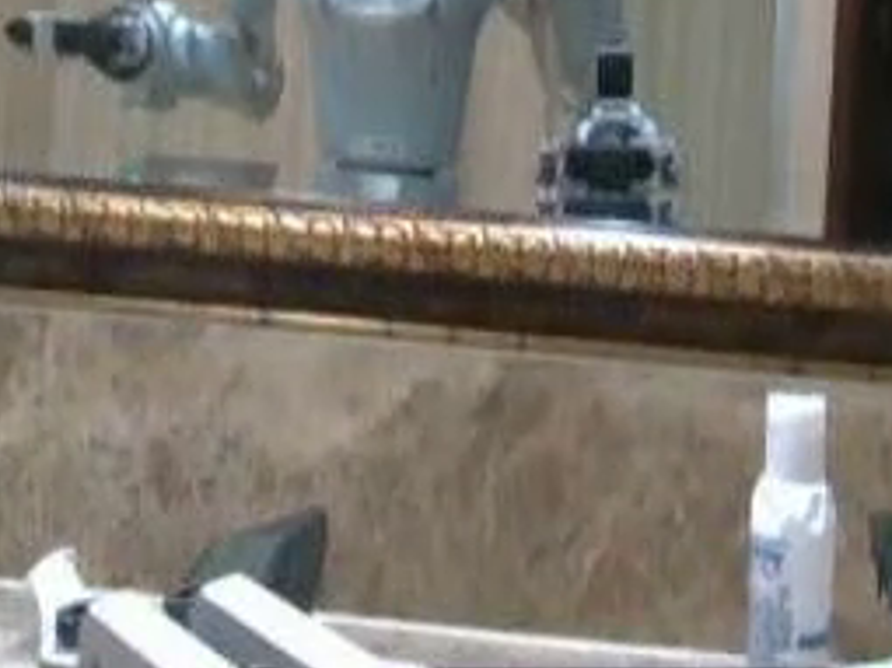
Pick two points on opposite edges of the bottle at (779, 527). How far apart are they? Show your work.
Physical size ≈ 3.7 cm
Edges: (749, 527), (833, 529)
Size in the image = sqrt((833 - 749)^2 + (529 - 527)^2) = 84 px
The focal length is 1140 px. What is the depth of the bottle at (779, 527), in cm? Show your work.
Depth = focal length * physical size / size in the image = 1140 * 3.7 / 84 = 50.2 cm
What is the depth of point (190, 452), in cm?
65.4
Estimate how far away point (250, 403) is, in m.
0.65
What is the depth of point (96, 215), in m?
0.63
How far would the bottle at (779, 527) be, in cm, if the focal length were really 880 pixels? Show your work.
Depth = focal length * physical size / size in the image = 880 * 3.7 / 84 = 38.8 cm
